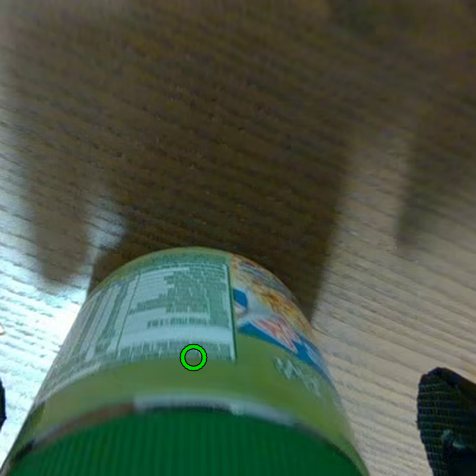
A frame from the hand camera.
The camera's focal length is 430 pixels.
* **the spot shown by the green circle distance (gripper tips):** 30 mm
